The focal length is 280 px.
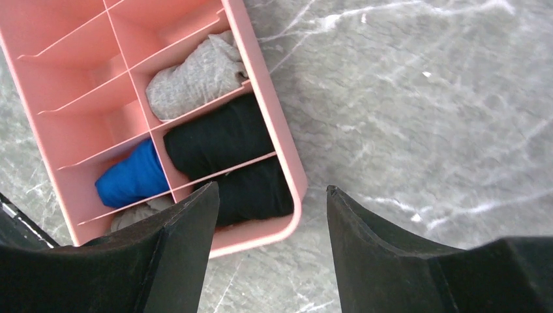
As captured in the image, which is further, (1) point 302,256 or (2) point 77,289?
(1) point 302,256

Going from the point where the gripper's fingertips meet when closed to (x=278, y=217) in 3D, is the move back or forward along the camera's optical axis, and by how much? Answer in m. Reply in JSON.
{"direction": "forward", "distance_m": 0.105}

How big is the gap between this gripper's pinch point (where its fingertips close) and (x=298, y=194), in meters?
0.077

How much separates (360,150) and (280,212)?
0.100 metres

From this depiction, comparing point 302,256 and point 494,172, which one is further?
point 302,256

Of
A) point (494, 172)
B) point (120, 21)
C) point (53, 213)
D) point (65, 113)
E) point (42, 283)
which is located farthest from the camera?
point (53, 213)

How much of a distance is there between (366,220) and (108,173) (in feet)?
0.974

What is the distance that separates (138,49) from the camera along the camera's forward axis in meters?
0.279

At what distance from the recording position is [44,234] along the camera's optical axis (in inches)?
16.17

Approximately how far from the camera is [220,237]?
0.266 metres

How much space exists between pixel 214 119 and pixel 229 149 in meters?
0.031

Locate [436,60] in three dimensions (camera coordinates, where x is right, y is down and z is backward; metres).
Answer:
(0.138, -0.084, -0.251)

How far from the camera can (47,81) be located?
29.9 cm

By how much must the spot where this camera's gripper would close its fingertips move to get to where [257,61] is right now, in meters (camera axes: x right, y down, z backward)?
(-0.015, -0.098, -0.091)

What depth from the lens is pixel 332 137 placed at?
28.3 cm

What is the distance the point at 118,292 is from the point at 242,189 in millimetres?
192

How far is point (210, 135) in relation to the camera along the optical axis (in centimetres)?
25.3

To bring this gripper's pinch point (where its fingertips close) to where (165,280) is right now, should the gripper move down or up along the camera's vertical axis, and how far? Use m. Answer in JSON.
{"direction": "down", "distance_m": 0.018}

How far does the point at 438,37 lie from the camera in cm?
24.9

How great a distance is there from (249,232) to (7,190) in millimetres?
422

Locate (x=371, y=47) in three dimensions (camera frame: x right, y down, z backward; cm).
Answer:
(8.4, -10.1, -26.4)

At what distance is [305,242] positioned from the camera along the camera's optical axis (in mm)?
302

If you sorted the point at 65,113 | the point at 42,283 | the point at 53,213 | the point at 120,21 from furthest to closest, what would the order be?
the point at 53,213 → the point at 65,113 → the point at 120,21 → the point at 42,283

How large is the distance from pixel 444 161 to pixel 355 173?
80mm

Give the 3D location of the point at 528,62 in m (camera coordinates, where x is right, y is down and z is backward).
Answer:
(0.205, -0.077, -0.233)

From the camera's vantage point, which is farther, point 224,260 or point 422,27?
point 224,260

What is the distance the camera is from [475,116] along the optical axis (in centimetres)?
24.7
